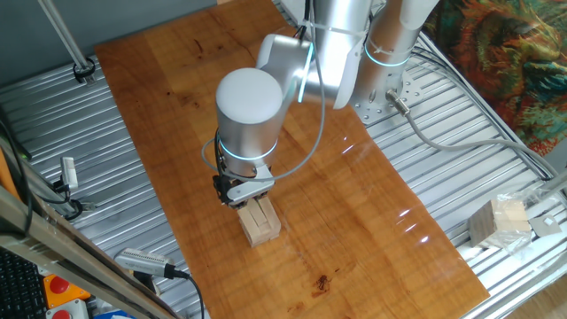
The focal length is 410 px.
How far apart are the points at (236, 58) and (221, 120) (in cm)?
9.2
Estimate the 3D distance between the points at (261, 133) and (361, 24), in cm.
22.6
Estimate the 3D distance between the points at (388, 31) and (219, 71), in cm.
58.5
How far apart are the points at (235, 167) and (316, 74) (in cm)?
20.6
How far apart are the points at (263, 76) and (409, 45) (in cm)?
61.1
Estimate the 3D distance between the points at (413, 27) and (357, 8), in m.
0.416
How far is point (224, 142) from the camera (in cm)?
64.3
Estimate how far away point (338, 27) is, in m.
0.615
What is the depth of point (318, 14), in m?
0.624
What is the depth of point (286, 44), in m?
0.647
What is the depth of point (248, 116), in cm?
54.8
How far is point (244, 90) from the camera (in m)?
0.536
